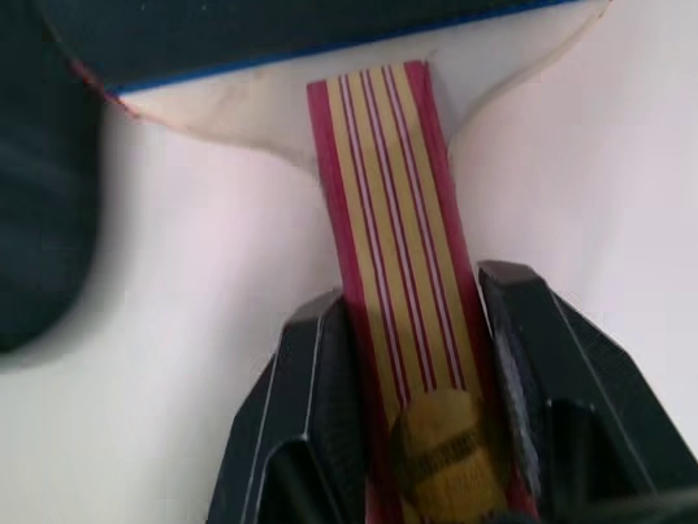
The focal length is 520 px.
How far does the camera sit from the spot at x=602, y=395 in millimeters? Leave out the unit. 60
What distance is there between the spot at x=602, y=395 and the spot at x=74, y=230 in millimeters? Leave out the unit. 156
Give the depth of the spot at x=141, y=78 relative to the camera. (in millimeters) Leave out the unit. 101
Estimate the real-world distance between the spot at x=351, y=74 and the spot at x=512, y=81. (in millimeters) Leave out the unit. 31
Verify: the spot at x=436, y=262 has smaller depth from the camera than the spot at x=74, y=230. yes
Report the point-to-point distance between the spot at x=280, y=73 and the spot at x=141, y=78. (in millimeters) Leave out the unit. 27
